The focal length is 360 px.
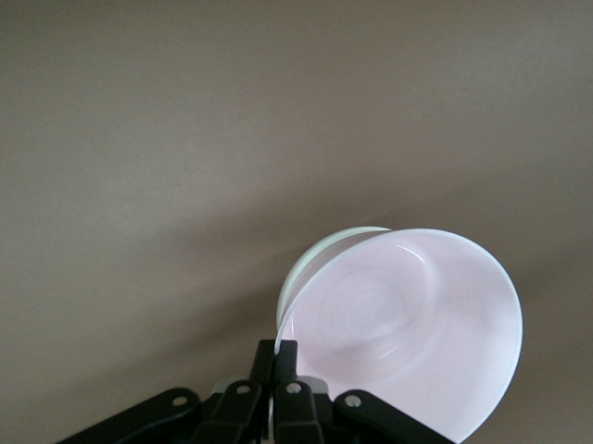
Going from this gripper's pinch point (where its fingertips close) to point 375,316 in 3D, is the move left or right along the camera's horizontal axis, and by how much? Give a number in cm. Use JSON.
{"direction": "right", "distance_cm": 5.5}

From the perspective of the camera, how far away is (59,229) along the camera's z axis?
0.239 meters

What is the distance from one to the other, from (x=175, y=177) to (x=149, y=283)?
0.077m

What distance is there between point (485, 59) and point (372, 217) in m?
0.154

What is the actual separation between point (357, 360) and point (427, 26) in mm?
247

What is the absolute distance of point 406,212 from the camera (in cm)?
28.0

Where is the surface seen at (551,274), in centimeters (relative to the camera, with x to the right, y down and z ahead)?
(21.8, 4.2, 30.8)

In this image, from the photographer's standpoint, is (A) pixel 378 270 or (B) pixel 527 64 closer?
(A) pixel 378 270

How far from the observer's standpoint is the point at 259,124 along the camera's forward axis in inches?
10.07

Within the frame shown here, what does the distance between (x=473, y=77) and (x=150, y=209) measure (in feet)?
0.866

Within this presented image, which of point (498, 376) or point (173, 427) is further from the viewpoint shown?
point (498, 376)

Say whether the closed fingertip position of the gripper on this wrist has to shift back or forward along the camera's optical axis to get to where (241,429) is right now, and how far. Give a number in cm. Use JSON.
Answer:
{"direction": "back", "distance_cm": 7.3}

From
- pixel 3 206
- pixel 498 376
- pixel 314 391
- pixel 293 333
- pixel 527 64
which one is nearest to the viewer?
pixel 314 391

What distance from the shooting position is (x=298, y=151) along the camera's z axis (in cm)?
26.2

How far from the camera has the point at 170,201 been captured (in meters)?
0.249

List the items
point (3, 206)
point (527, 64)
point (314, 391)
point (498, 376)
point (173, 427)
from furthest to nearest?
point (527, 64) → point (3, 206) → point (498, 376) → point (314, 391) → point (173, 427)

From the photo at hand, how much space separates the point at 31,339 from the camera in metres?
0.241

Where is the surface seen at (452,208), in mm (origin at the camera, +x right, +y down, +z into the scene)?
(123, -14, 287)

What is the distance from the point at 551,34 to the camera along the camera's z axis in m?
0.289

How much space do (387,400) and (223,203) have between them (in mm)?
163

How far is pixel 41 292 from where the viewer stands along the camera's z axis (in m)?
0.240

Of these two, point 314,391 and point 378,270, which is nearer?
point 314,391

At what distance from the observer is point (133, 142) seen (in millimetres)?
242

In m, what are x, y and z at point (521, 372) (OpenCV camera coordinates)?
(0.194, 0.128, 0.311)

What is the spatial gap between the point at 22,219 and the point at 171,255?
0.097 m

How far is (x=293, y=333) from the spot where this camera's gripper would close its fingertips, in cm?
3.8

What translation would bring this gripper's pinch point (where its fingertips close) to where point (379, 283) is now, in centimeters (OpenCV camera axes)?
(5.6, -3.0, 4.0)
